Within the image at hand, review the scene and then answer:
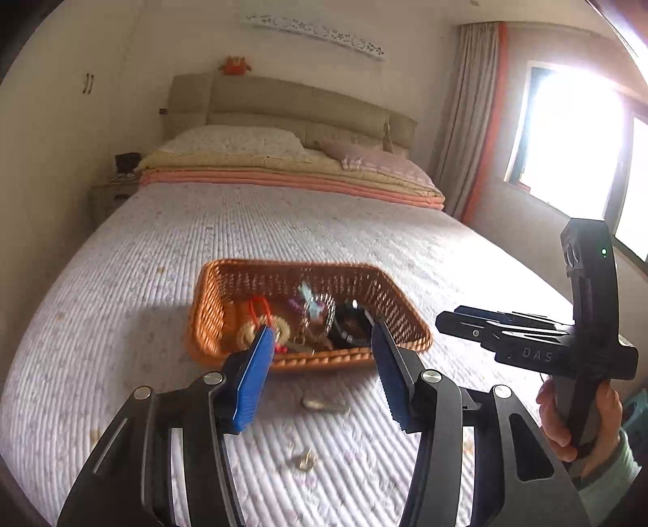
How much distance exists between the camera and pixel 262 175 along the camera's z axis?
1.051 metres

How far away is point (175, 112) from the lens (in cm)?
117.1

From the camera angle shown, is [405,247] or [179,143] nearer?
[405,247]

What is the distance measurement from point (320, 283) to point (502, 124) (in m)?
2.183

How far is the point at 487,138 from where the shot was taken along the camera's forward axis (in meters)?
1.569

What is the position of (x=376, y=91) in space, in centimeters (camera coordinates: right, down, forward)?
(43.5, -145.0, 163.6)

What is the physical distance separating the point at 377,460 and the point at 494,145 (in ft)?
7.467

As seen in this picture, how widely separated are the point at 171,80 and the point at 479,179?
2.524 meters

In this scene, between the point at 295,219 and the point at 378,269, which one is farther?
the point at 295,219

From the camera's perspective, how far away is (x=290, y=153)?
1.099 m

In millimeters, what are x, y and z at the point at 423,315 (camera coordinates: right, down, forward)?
(189, 89, 442)

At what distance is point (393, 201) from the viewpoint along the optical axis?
136.2cm

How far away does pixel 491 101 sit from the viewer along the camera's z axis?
4.589ft

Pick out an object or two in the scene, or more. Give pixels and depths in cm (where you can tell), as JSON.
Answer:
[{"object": "bright window", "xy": [575, 142]}, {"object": "orange wicker basket", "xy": [211, 308], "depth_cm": 28.4}, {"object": "small metal clip", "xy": [324, 404], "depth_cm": 24.8}]

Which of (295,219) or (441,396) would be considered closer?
(441,396)

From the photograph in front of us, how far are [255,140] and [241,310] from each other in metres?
1.005

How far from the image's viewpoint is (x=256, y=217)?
69.9 cm

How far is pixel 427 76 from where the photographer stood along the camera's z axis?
1651 millimetres
